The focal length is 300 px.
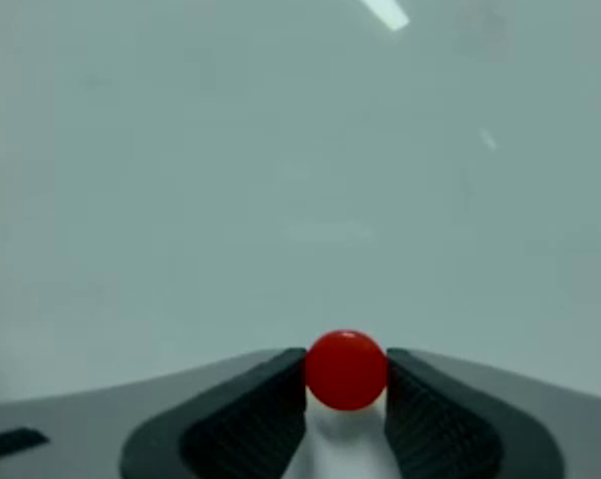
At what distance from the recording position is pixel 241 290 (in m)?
0.146

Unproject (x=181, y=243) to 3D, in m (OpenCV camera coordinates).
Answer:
(-0.060, 0.003, 0.153)

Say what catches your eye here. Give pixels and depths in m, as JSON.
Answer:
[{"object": "small round red magnet", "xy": [349, 372], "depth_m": 0.108}]

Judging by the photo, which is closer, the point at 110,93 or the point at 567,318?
the point at 567,318

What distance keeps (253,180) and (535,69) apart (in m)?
0.164

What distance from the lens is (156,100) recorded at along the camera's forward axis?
16.3cm

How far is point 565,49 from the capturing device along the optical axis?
0.115 metres

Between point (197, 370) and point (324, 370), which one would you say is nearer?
point (324, 370)

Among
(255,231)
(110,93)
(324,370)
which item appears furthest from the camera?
(110,93)

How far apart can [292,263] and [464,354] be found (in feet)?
0.292

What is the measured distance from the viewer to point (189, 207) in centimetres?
15.4

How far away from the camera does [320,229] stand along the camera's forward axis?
0.139 metres

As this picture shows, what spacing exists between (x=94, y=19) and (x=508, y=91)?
0.297 meters

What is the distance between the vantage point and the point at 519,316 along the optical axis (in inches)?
4.67

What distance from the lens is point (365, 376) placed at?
107 millimetres

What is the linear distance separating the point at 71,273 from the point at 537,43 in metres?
0.306

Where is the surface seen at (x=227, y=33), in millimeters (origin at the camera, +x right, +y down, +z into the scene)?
(-47, -120, 157)

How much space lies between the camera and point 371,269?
13.4 cm
